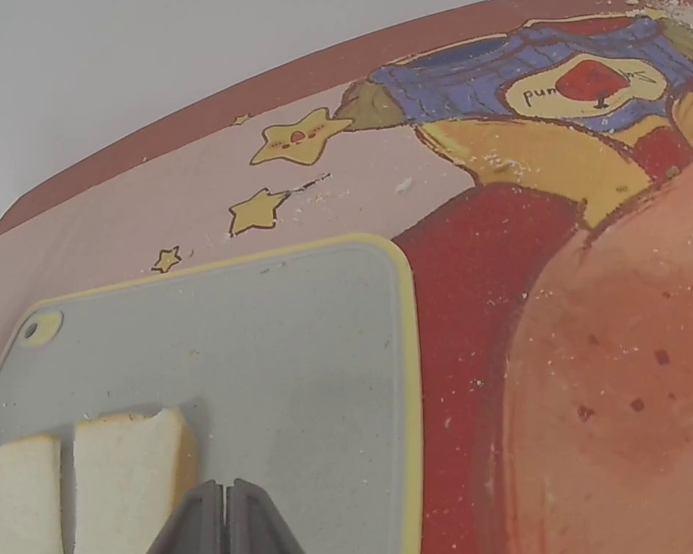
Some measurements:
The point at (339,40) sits 32.9 cm from the camera.
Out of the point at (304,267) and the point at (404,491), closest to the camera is the point at (404,491).
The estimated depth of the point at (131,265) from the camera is 20.8 cm.
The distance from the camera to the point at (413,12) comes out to 31.1 cm.
